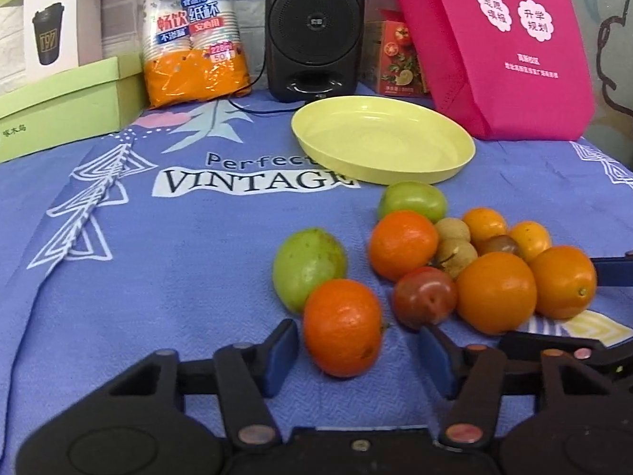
In a camera coordinate system whose z axis points into the scene, would the small orange seen at column 344, row 327 sit at a higher z than the black speaker?
=> no
Pulled directly away from the camera, would the small orange seen at column 344, row 327 lead the way ahead of the black speaker?
=> no
